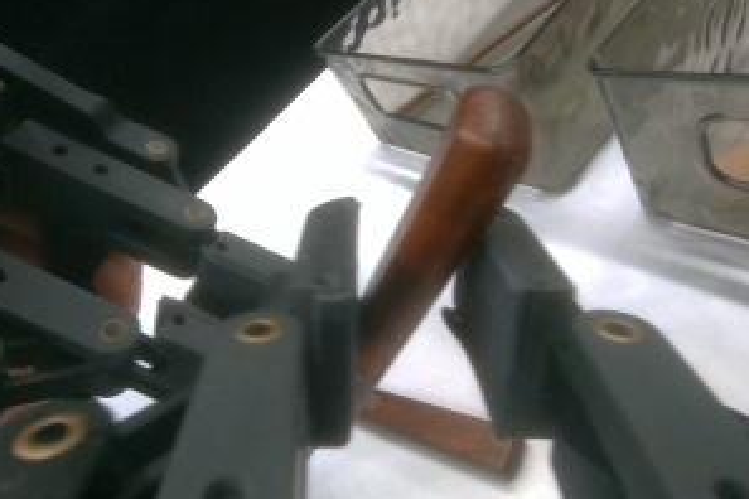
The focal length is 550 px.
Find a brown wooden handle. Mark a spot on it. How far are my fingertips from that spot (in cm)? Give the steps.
Where the fingertips would meet: pixel (403, 236), depth ≈ 11.2 cm
Brown wooden handle: pixel (477, 165), depth ≈ 7.1 cm
Forward = object depth − fingertip depth = 7.1 − 11.2 = -4.1 cm
Right of the fingertips ≈ 0.6 cm
Down from the fingertips ≈ -1.2 cm
Straight-line distance = √(forward² + right² + down²) = √((-4.1)² + 0.6² + (-1.2)²) = 4.3 cm
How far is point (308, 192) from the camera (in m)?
0.367
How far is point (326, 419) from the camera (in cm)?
8.1
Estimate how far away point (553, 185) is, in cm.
25.1
